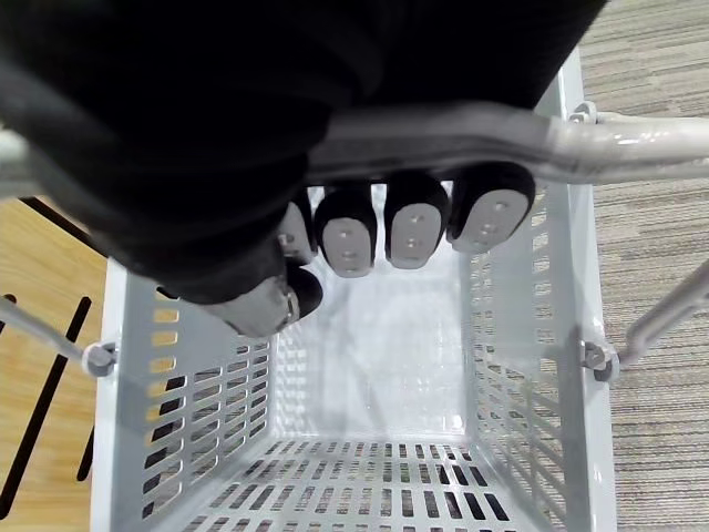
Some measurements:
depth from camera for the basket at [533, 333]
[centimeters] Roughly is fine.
19 cm.
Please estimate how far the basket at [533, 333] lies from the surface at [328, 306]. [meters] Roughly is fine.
0.22 m.
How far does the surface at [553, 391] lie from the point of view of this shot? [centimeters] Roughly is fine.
17 cm.
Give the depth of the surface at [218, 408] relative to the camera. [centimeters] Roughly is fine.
27 cm.
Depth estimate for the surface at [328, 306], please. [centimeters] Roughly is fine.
37 cm.
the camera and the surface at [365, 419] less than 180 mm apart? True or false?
False.
